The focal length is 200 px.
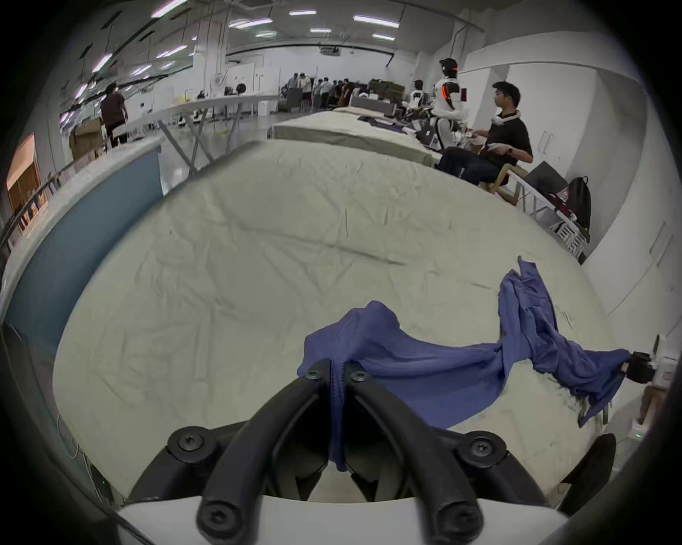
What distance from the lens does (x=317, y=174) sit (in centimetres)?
52.6

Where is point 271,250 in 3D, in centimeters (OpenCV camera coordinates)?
(-11.2, -3.7, 31.0)

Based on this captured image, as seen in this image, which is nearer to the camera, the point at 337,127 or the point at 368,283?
the point at 368,283

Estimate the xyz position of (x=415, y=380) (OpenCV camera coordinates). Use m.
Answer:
(0.077, 0.112, 0.183)

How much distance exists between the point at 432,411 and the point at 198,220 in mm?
491

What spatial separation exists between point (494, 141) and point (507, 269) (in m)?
1.510

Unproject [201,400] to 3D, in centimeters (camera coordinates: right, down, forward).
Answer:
(-15.1, 13.7, 15.5)

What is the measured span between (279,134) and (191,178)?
94.9 cm

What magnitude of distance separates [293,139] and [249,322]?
1.343 metres

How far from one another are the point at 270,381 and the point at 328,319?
103mm

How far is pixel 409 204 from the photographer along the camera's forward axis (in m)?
0.497

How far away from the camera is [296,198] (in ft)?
1.390

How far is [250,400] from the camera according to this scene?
0.561 ft

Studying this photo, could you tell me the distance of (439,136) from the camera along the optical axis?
179.2 centimetres

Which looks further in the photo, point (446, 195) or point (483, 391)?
point (446, 195)

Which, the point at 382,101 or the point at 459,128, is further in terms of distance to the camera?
the point at 382,101

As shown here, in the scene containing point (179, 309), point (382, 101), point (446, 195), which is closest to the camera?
point (179, 309)

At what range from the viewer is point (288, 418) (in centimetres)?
5.9

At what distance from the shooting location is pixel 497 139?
3.489 feet

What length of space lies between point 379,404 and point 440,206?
598mm

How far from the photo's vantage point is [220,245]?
0.300 m

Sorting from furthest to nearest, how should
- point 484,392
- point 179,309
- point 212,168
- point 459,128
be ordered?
point 459,128 → point 212,168 → point 179,309 → point 484,392

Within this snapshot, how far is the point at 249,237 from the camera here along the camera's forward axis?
32.1 cm
